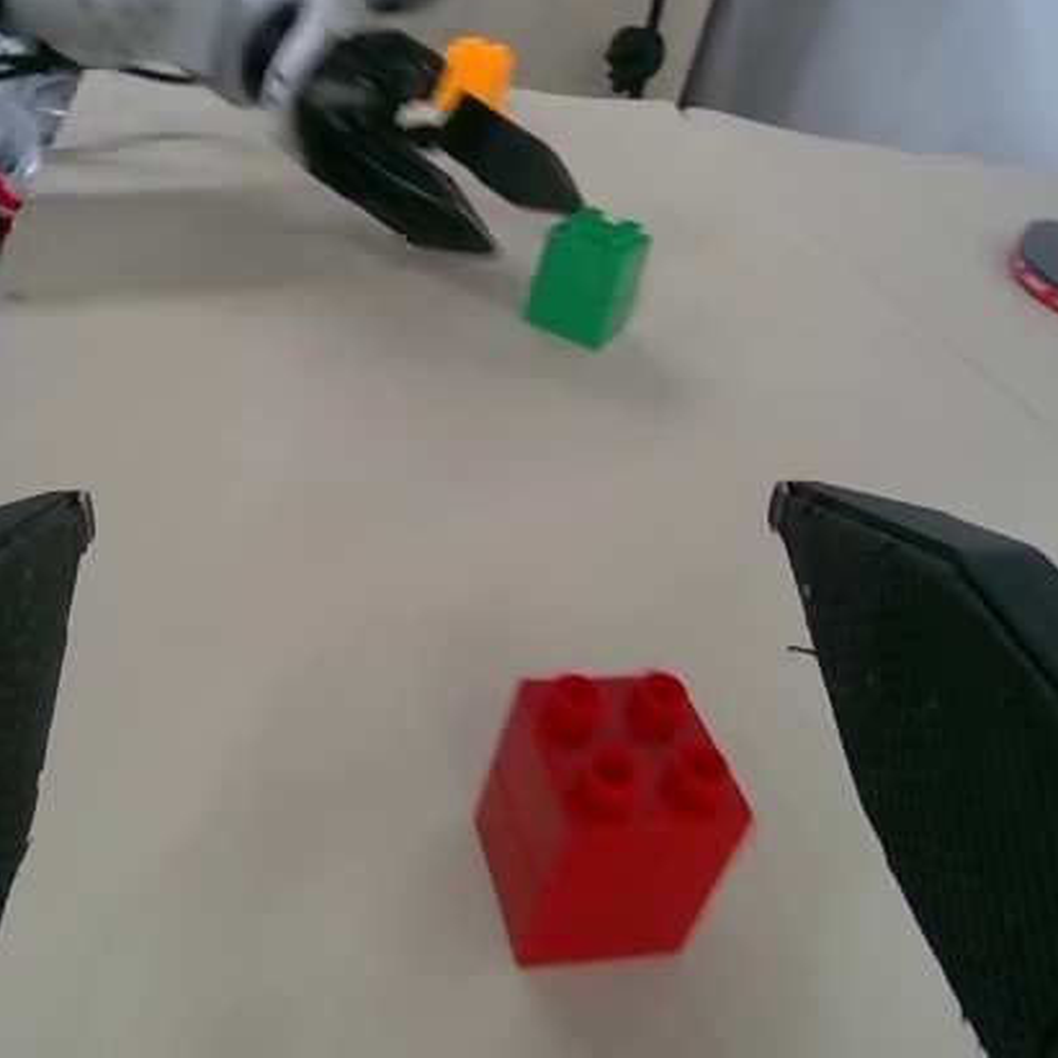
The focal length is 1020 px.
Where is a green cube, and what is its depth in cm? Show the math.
Location: (580, 299)
Endpoints: (568, 337), (607, 220)
Span in pixels = √((607 − 568)² + (337 − 220)²) = 123 px
Physical span ≈ 4.4 cm
Distance from the camera = focal length × physical span / span in pixels = 1020 × 4.4 / 123 = 36.5 cm
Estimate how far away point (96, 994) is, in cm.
15.4
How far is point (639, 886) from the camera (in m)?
0.161
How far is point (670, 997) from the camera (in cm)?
16.9
